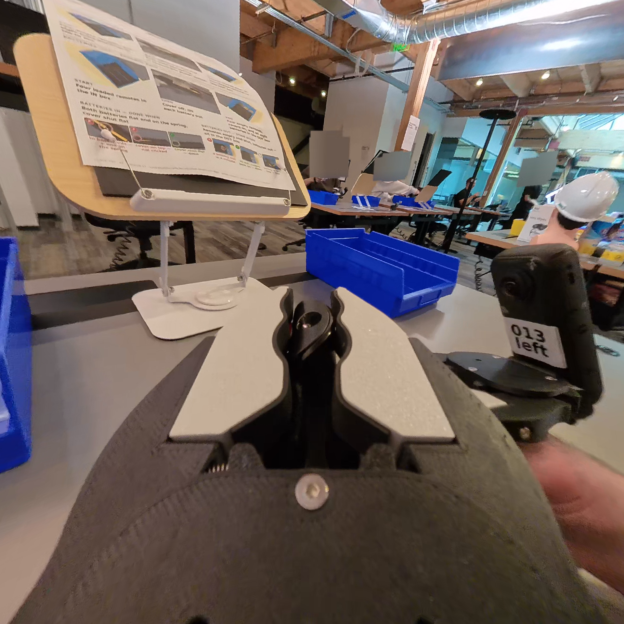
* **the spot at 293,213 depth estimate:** 17 inches
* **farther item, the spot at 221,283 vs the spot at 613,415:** the spot at 221,283
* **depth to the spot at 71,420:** 9 inches
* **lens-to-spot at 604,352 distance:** 19 inches
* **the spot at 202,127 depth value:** 15 inches
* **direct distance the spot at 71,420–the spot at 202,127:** 15 inches
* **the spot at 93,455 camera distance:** 8 inches
